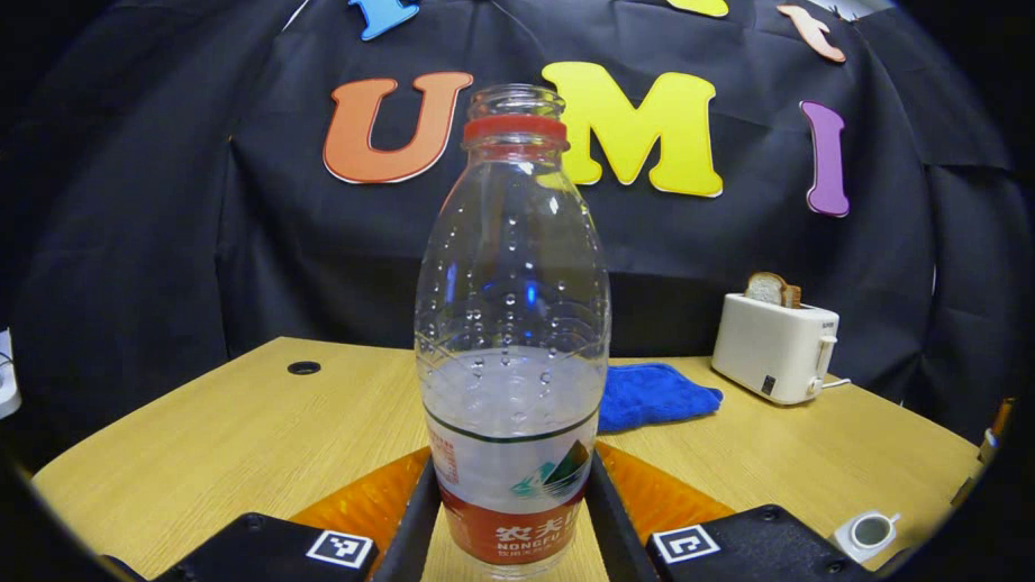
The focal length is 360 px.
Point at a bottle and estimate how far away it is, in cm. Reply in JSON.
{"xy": [510, 314], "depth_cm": 8.7}
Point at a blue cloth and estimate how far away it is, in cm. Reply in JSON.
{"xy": [650, 394], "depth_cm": 39.4}
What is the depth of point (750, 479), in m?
0.240
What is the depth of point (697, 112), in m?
0.546
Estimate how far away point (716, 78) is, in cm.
53.0
